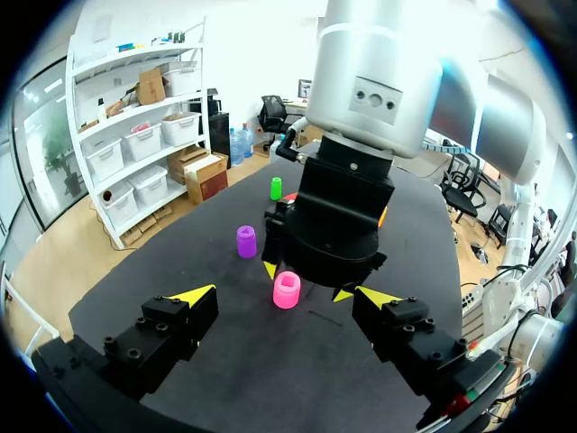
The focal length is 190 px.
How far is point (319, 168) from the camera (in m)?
0.126
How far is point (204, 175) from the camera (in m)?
1.476
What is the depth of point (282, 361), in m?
0.207
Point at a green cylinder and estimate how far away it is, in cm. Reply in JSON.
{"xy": [277, 182], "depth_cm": 48.1}
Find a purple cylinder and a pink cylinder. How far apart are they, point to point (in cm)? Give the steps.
Purple cylinder: pixel (245, 234), depth ≈ 32.2 cm
Pink cylinder: pixel (287, 283), depth ≈ 26.2 cm
Gap in the image plane ≈ 10.0 cm
Depth gap = 32.2 - 26.2 = 6.0 cm
Total distance = √(gap in the image plane² + depth gap²) = √(10.0² + 6.0²) = 11.7 cm
